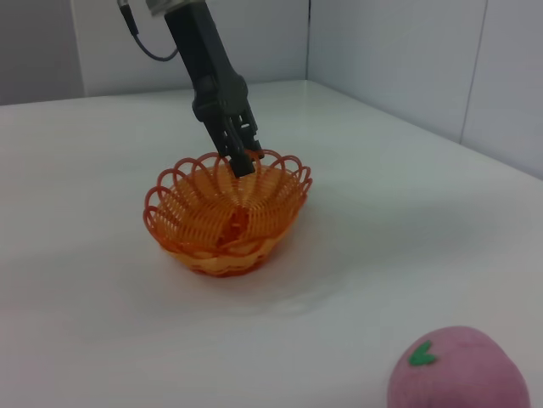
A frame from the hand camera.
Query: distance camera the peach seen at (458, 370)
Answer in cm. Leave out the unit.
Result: 23.3
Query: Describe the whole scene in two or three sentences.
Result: An orange basket with a looped rim sits on a white surface, with a dark robotic arm or gripper reaching over its far edge. A round pink object with a green mark lies near the bottom right corner. Plain pale walls stand behind the surface.
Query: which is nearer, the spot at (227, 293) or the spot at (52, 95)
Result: spot at (227, 293)
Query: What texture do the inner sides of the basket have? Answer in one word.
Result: Woven
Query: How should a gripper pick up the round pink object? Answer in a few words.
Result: Grip gently around its sides
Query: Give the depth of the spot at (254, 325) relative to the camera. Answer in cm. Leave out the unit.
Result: 32.8
